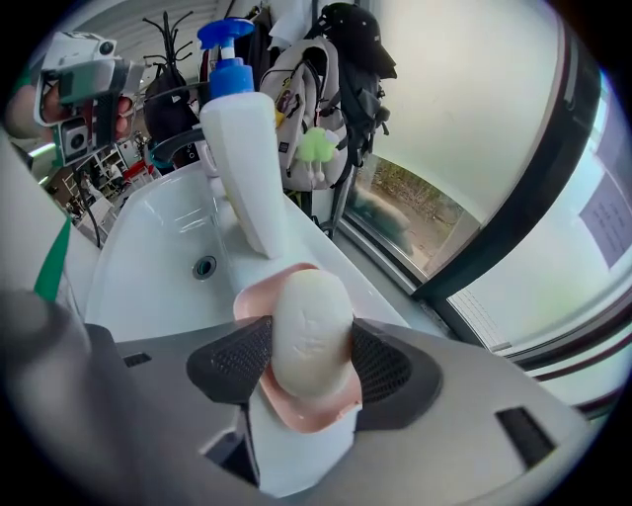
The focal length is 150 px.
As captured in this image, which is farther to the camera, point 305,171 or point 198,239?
point 305,171

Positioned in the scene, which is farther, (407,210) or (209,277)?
(407,210)

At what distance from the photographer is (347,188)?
1068 millimetres

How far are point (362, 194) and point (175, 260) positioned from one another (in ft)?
3.910

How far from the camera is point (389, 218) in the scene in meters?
1.012

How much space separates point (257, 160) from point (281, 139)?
386mm

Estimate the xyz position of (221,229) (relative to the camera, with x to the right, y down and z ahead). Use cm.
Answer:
(-14.5, -2.8, 21.2)

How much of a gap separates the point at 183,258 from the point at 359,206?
3.940 ft

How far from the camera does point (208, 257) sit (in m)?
0.304

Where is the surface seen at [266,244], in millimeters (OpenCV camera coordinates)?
(-55, -3, 166)

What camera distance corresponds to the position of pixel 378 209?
3.457 ft

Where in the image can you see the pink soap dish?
(296, 420)

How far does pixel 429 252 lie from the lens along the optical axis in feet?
2.700

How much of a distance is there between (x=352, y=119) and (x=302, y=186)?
0.273m

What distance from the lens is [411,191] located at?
0.746 metres

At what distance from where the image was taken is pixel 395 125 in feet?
1.958

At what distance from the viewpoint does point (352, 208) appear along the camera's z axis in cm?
126.2

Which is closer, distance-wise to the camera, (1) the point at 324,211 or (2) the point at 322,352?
(2) the point at 322,352
